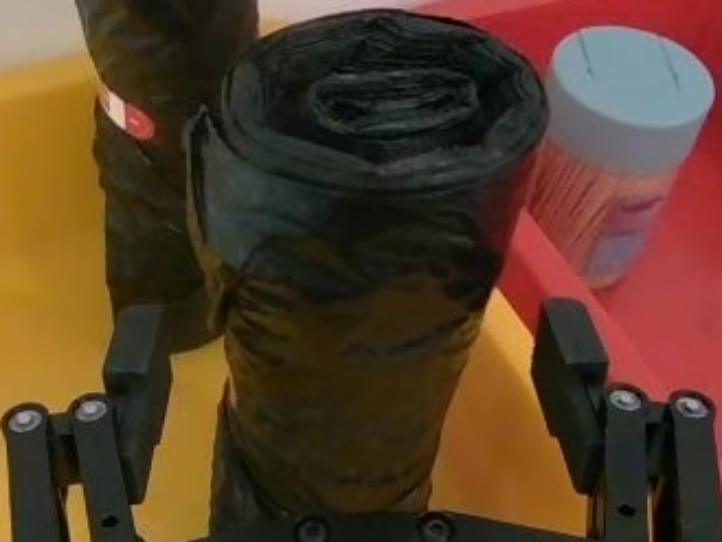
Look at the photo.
camera depth of the garbage bag at 382,167 (inches) = 4.5
